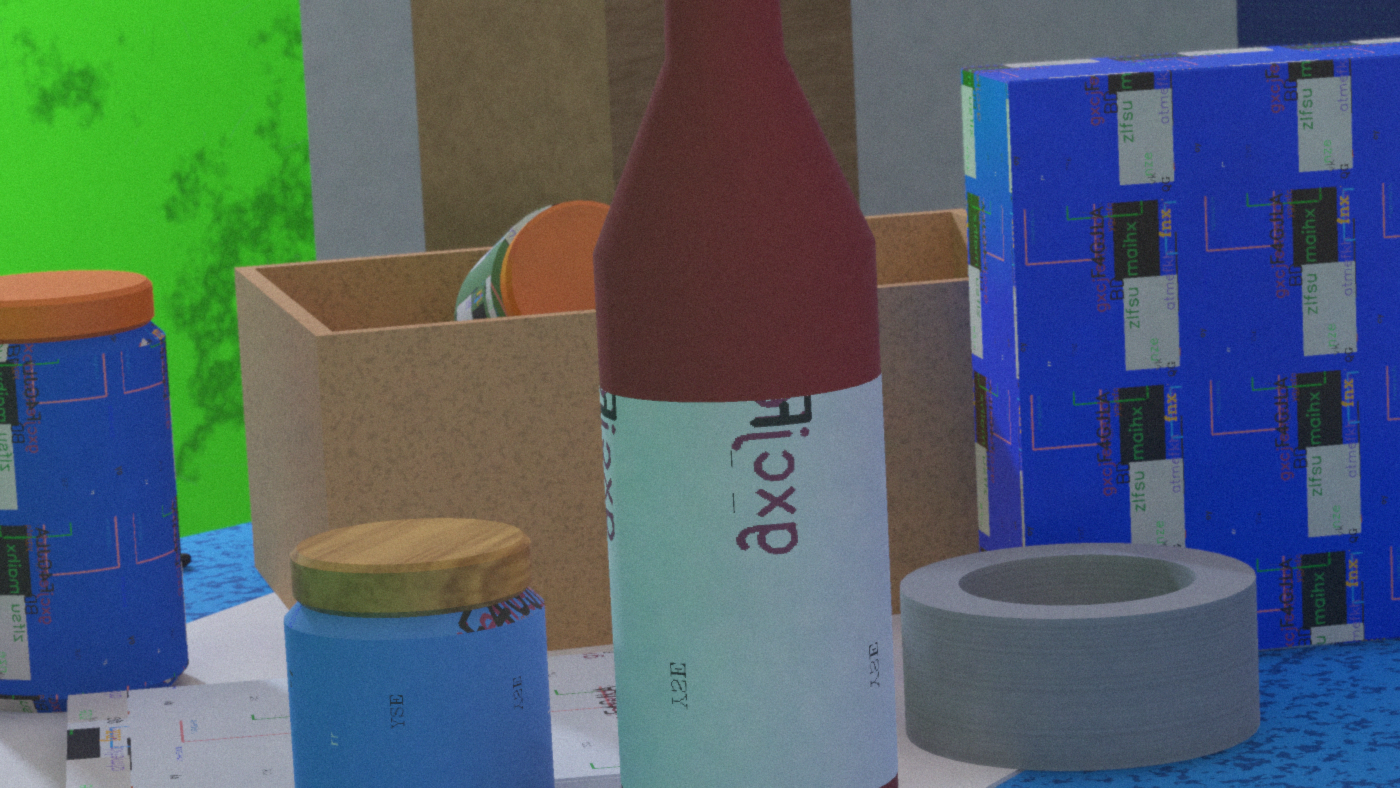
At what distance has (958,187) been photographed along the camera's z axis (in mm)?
5959

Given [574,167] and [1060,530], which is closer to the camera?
[1060,530]

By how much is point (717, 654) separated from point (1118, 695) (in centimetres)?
22.1

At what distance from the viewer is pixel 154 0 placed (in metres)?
2.939

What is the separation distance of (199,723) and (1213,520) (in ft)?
1.146

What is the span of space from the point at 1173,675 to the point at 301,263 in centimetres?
48.6

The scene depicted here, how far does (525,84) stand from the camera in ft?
14.185

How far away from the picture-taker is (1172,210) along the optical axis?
1397 mm

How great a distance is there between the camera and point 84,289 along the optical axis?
1.420 meters

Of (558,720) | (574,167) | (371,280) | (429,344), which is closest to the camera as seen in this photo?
(558,720)

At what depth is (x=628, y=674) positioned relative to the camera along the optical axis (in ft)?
3.672

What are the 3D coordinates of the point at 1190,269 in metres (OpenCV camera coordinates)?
(0.165, -0.042, 1.401)

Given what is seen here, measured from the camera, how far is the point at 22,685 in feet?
4.656

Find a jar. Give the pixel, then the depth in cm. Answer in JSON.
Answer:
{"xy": [418, 658], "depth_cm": 113.8}

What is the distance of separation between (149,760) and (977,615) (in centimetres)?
26.3

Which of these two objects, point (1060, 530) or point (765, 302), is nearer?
point (765, 302)

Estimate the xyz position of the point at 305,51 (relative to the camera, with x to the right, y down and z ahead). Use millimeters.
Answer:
(-503, -437, 5310)

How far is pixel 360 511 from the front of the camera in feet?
4.779
